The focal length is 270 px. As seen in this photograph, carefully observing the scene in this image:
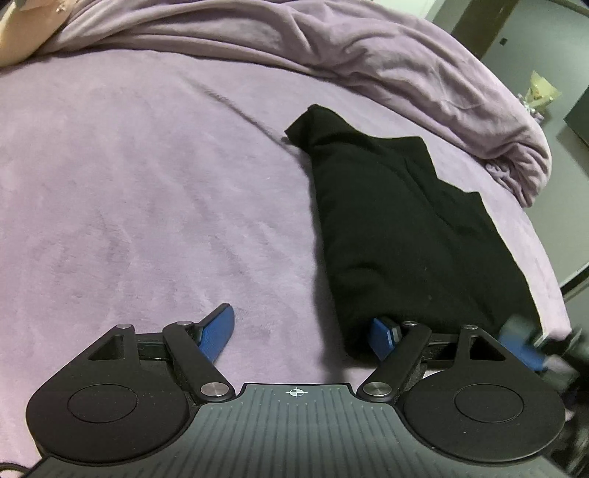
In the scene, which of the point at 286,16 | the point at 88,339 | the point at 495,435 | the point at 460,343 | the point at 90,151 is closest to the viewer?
the point at 495,435

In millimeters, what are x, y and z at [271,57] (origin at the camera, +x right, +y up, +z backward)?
(-44, 348, -426)

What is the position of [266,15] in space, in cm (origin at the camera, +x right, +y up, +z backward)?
(-5.4, 42.2, -37.7)

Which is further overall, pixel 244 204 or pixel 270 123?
pixel 270 123

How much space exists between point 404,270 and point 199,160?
0.649ft

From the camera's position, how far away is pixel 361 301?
0.149m

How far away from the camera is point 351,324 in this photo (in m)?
0.146

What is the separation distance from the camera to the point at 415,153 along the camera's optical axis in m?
0.325

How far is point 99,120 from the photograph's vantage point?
0.741ft

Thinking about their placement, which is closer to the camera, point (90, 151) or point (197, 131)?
point (90, 151)

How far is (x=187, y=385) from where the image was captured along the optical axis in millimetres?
65

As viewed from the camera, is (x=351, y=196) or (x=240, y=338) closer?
(x=240, y=338)

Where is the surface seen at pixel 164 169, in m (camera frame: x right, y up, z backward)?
(-0.115, 0.066, -0.217)

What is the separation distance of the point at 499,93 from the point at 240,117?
61.0cm

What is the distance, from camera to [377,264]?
17.1 centimetres

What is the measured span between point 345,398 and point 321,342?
0.360 ft

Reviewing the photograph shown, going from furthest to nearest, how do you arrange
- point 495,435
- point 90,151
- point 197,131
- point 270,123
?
point 270,123 → point 197,131 → point 90,151 → point 495,435

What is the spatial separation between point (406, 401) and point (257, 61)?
541 millimetres

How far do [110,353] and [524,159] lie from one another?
791 mm

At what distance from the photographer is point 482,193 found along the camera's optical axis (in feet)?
1.399

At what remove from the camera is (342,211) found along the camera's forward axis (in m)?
0.212

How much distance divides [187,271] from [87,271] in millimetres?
72

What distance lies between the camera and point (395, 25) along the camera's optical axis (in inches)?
16.72
